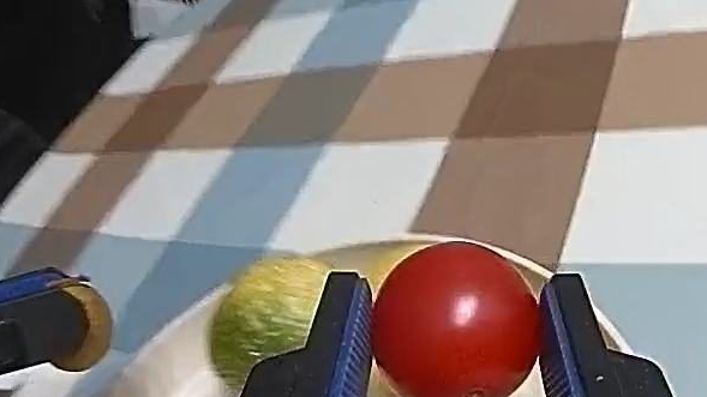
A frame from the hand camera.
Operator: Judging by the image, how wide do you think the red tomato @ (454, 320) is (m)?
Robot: 0.029 m
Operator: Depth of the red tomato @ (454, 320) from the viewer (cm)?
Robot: 11.9 cm
